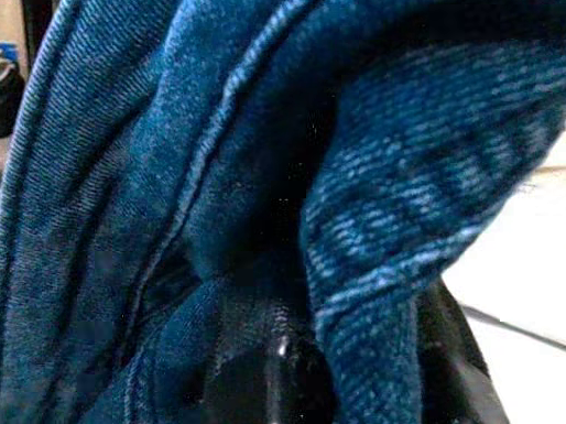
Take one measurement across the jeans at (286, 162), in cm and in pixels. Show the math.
True size: about 8.0 cm
Endpoints: (8, 162), (540, 162)
Size in the image = 540 - 8 = 532 px
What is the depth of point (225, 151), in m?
0.063
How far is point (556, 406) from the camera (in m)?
0.228
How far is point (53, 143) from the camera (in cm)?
7.2
